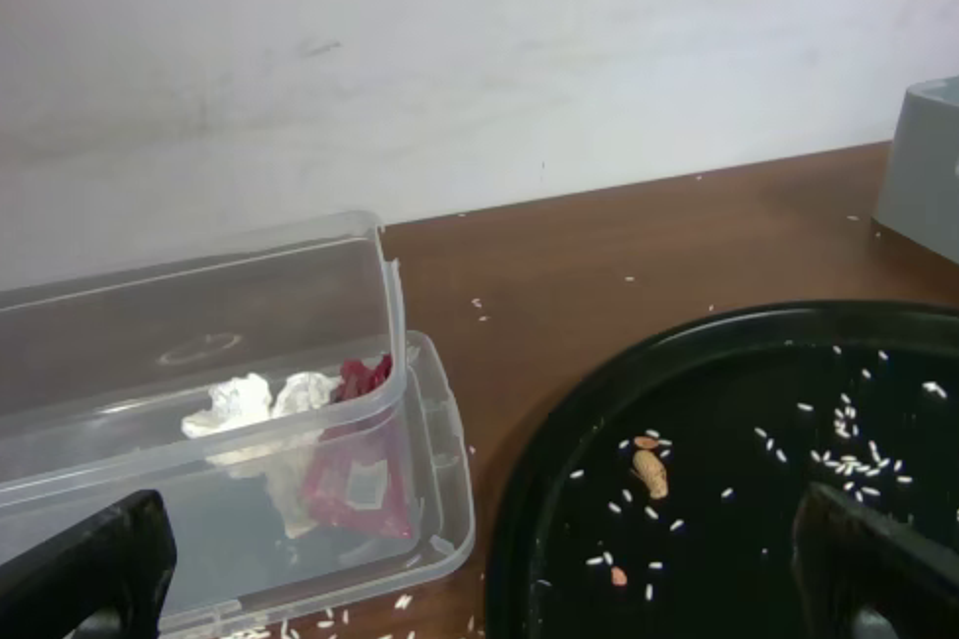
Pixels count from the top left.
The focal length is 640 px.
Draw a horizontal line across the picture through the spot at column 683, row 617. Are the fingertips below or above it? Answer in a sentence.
The fingertips appear above the spot at column 683, row 617 in the picture.
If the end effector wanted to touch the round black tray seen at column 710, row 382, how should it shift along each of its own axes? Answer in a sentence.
The gripper should go 12.6 cm to the right, 12.9 cm down and 23.0 cm forward.
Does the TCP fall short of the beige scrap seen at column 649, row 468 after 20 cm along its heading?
no
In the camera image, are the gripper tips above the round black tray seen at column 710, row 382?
No.
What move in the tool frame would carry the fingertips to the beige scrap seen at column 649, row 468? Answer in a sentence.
The hand-frame displacement from the fingertips to the beige scrap seen at column 649, row 468 is 8.0 cm to the right, 14.1 cm down and 17.2 cm forward.
